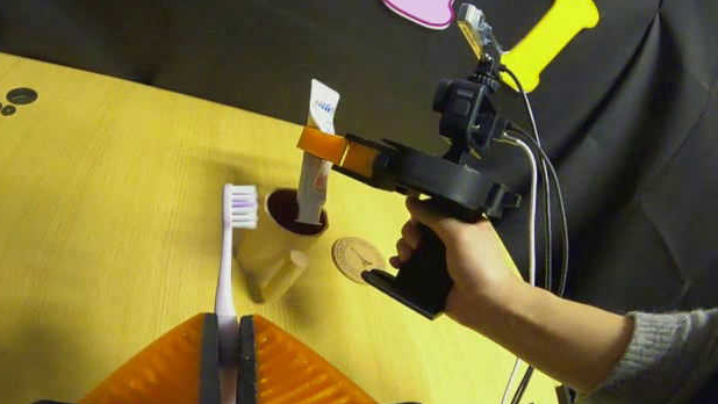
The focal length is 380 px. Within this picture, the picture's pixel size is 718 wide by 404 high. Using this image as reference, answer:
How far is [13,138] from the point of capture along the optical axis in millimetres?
322

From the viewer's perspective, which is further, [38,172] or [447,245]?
[38,172]

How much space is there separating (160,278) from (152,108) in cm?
35.6

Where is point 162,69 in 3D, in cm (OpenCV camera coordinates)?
(-32.1, -25.5, 52.1)

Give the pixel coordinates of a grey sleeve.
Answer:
(653, 345)

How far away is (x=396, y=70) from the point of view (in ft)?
2.09

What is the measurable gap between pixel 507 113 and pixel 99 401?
34.86 inches

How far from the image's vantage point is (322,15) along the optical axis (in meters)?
0.51

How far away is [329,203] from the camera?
0.59 metres

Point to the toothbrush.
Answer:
[225, 295]

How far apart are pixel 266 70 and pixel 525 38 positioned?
51.8 cm

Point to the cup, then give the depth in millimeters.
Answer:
(282, 246), 368 millimeters

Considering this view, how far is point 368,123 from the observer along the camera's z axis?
0.74m

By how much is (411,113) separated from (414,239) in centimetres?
49.9

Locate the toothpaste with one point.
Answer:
(313, 192)

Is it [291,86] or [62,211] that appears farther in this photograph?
[291,86]

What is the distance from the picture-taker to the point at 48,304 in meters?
0.24

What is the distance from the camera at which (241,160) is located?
1.815 ft

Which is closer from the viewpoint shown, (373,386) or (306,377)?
(306,377)

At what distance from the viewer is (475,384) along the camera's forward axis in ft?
1.53

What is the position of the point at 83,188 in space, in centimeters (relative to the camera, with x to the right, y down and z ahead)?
(-32.1, -1.0, 35.1)
